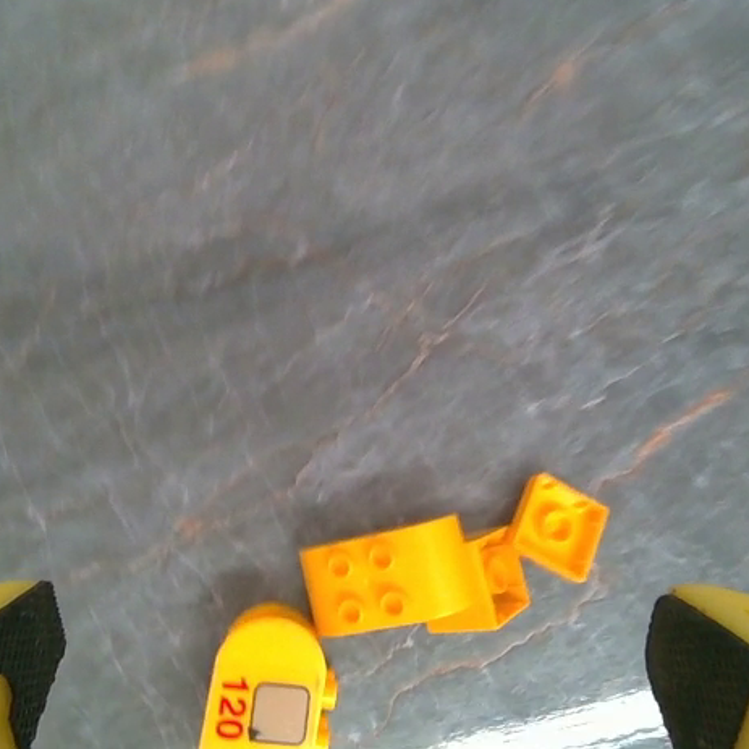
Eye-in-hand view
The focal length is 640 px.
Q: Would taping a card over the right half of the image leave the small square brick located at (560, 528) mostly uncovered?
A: no
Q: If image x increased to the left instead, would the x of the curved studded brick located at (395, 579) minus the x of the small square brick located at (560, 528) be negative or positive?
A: positive
